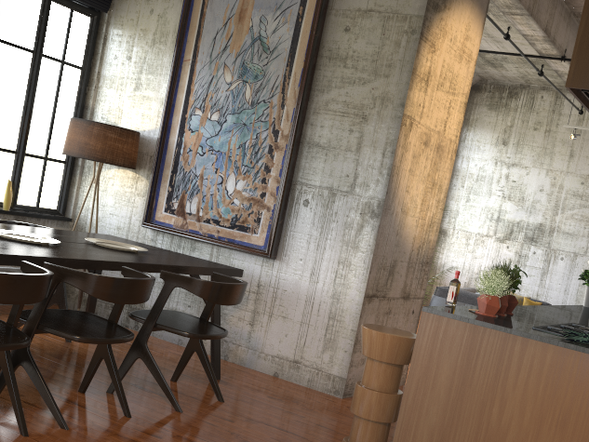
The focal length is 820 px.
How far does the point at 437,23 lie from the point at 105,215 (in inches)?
160

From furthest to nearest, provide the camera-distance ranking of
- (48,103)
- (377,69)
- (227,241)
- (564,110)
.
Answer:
(564,110) > (48,103) > (227,241) > (377,69)

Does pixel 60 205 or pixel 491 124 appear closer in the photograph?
pixel 60 205

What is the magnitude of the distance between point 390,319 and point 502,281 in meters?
3.50

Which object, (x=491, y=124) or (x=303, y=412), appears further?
(x=491, y=124)

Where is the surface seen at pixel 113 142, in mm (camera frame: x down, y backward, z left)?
(-772, -8352, 1798)

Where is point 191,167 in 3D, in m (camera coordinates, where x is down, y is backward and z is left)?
(-0.53, -8.50, 1.05)

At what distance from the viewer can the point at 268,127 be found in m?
8.07

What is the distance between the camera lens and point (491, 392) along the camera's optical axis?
4168mm

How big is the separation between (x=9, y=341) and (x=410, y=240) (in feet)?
14.7

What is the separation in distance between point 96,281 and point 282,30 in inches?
153

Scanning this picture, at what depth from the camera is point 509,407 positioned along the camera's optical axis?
13.5 ft

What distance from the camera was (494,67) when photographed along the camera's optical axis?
679 inches

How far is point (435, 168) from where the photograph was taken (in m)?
8.32

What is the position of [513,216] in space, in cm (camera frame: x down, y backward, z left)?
(-10, -1809, -481)

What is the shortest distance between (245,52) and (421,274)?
2.88 meters

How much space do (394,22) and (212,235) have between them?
268 cm

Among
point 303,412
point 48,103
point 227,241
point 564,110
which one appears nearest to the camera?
point 303,412

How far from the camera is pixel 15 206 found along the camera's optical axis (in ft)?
28.6

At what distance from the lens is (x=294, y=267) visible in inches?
309

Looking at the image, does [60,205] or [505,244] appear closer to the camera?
[60,205]

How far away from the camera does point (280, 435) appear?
5.87 meters

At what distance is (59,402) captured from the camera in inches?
221
